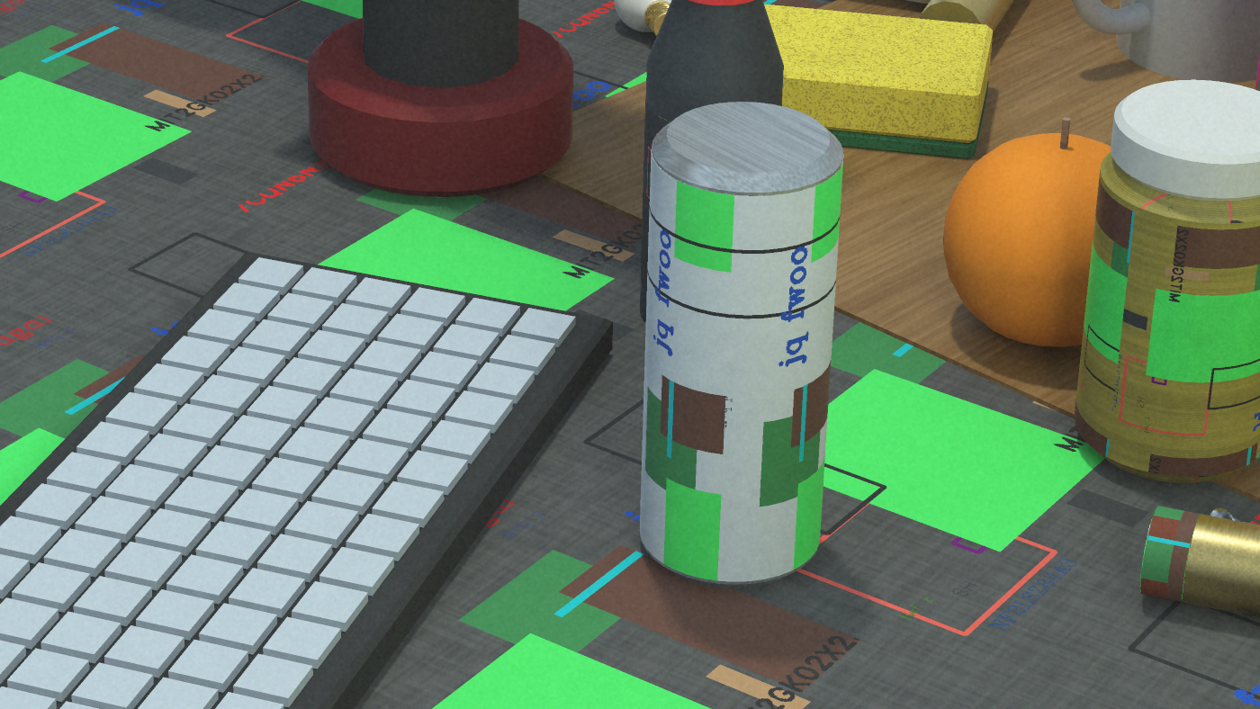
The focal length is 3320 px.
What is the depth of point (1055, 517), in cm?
99.7
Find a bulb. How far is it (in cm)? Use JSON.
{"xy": [643, 13], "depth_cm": 128.4}
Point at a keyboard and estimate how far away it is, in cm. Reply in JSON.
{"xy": [276, 490], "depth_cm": 96.9}
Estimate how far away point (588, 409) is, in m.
1.046
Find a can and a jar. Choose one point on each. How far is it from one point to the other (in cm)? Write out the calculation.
Can: pixel (738, 341), depth ≈ 91.4 cm
Jar: pixel (1175, 286), depth ≈ 97.4 cm
Difference in the image plane ≈ 13.2 cm
Depth difference = 97.4 - 91.4 = 6.0 cm
Straight-line distance = √(difference in the image plane² + depth difference²) = √(13.2² + 6.0²) = 14.5 cm
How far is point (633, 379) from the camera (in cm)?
106.3
